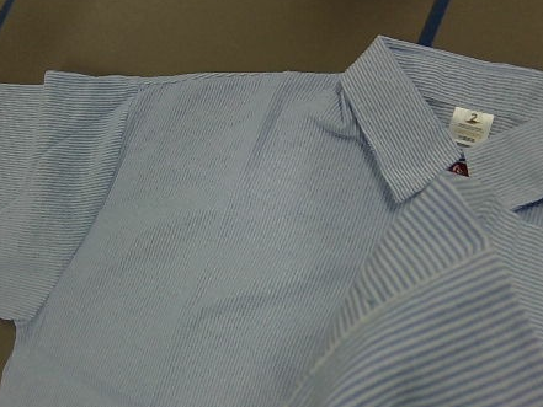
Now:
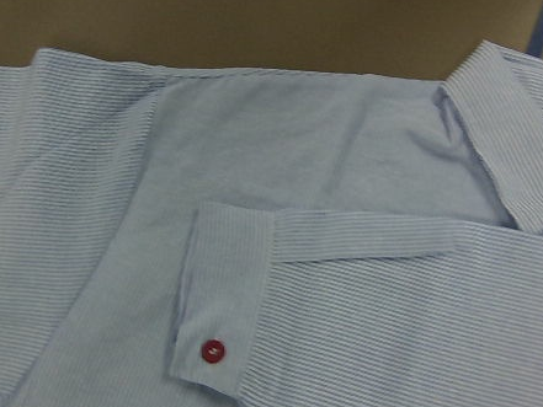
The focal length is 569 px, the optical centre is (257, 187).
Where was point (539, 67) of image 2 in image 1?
[423, 53]
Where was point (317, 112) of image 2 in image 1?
[245, 106]
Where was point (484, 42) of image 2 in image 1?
[377, 37]
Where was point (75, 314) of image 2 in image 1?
[73, 264]
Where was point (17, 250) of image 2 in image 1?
[39, 219]
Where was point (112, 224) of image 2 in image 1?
[99, 199]
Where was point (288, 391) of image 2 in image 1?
[212, 320]
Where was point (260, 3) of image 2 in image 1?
[208, 19]
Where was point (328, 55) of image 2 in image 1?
[257, 58]
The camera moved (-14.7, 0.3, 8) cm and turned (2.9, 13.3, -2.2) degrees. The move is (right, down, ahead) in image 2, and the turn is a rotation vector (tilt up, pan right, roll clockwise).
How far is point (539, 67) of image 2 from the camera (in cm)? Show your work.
Same point in image 1: (423, 53)
Lens distortion: small
Corrected for the turn = (423, 53) rotated by (-2.9, -13.3, 2.2) degrees = (290, 91)
Disparity in x = 290 - 539 = -249 px
Pixels from centre = 290 - 257 = 33 px
Depth = (focal length * move right - pixels from centre * move ahead) / disparity = (569 * (-14.7) - 33 * 8) / (-249) = (-8364.3 - 264) / (-249) = -8628.3 / (-249) = 34.7 cm
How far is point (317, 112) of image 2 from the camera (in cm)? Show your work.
Same point in image 1: (245, 106)
Lens distortion: small
Corrected for the turn = (245, 106) rotated by (-2.9, -13.3, 2.2) degrees = (113, 130)
Disparity in x = 113 - 317 = -204 px
Pixels from centre = 113 - 257 = -144 px
Depth = (focal length * move right - pixels from centre * move ahead) / disparity = (569 * (-14.7) - (-144) * 8) / (-204) = (-8364.3 - (-1152)) / (-204) = -7212.3 / (-204) = 35.4 cm
